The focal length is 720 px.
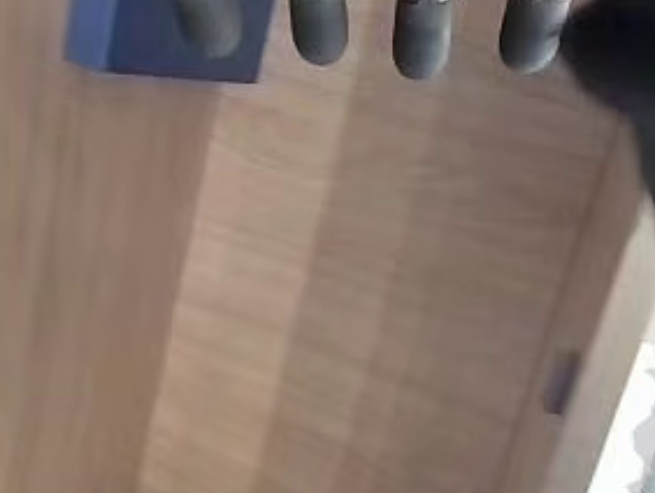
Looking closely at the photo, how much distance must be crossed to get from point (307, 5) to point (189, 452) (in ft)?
1.618

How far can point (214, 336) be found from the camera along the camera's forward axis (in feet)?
1.921

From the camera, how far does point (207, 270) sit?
22.79 inches

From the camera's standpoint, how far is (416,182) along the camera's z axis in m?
0.523

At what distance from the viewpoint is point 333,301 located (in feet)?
1.821

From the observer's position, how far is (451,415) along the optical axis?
1.776 ft

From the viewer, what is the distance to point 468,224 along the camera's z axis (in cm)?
51.6

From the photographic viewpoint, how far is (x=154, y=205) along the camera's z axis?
511 millimetres

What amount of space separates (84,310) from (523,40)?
1.188ft

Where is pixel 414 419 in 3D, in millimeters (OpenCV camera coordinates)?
(65, 130, 552)

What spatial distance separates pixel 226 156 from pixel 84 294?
161 mm

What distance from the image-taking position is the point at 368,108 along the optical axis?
52.3cm

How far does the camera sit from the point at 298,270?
0.559m

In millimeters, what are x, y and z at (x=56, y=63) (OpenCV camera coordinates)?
(-139, -94, 371)

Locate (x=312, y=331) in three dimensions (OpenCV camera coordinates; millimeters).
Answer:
(-12, 66, 563)

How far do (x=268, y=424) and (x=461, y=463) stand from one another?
15.3cm

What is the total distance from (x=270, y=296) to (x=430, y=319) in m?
0.126

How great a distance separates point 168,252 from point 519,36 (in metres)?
0.413
